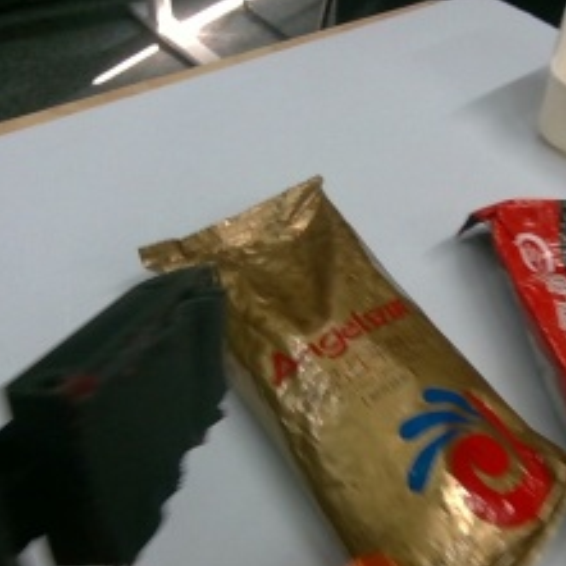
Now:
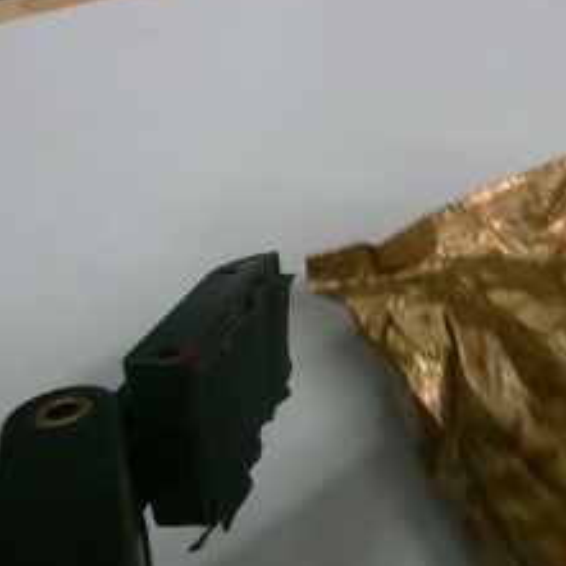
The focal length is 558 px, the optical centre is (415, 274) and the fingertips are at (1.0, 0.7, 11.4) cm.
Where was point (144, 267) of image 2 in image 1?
[50, 284]
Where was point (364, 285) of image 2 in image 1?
[176, 262]
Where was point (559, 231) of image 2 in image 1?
[298, 227]
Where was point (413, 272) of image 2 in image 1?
[207, 254]
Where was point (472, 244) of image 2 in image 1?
[244, 238]
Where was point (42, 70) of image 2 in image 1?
out of view
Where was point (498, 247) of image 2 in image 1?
[260, 238]
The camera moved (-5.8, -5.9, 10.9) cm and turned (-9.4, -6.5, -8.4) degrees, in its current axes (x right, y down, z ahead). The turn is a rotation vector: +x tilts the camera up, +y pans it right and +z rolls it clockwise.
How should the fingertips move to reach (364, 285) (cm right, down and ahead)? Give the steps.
In image 1: (176, 262)
Lens distortion: small
Corrected for the turn = (176, 262) rotated by (9.4, 6.5, 8.4) degrees = (254, 142)
Disparity in y = 142 - 285 = -143 px
Pixels from centre = 142 - 274 = -132 px
Depth = (focal length * move down - pixels from centre * move ahead) / disparity = (558 * (-5.9) - (-132) * 10.9) / (-143) = (-3292.2 - (-1438.8)) / (-143) = -1853.4 / (-143) = 13.0 cm
Right of the camera = (x - centre x) * depth / focal length = (364 - 415) * 13.0 / 558 = -1.2 cm
Down from the camera = (y - centre y) * depth / focal length = (285 - 274) * 13.0 / 558 = 0.3 cm
From the fingertips = (right, down, depth) - fingertips = (-1.2, 0.3, 13.0) - (1.0, 0.7, 11.4) = (-2.2, -0.4, 1.6) cm
If I closed now, would that point be between the fingertips? no
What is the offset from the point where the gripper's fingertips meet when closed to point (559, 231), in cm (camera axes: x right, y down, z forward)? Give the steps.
In image 1: (298, 227)
Lens distortion: small
Corrected for the turn = (298, 227) rotated by (9.4, 6.5, 8.4) degrees = (375, 122)
Disparity in x = 375 - 559 = -184 px
Pixels from centre = 375 - 415 = -40 px
Depth = (focal length * move right - pixels from centre * move ahead) / disparity = (558 * (-5.8) - (-40) * 10.9) / (-184) = (-3236.4 - (-436)) / (-184) = -2800.4 / (-184) = 15.2 cm
Right of the camera = (x - centre x) * depth / focal length = (559 - 415) * 15.2 / 558 = 3.9 cm
Down from the camera = (y - centre y) * depth / focal length = (231 - 274) * 15.2 / 558 = -1.2 cm
From the fingertips = (right, down, depth) - fingertips = (3.9, -1.2, 15.2) - (1.0, 0.7, 11.4) = (2.9, -1.9, 3.8) cm
If I closed now, would that point be between the fingertips? no
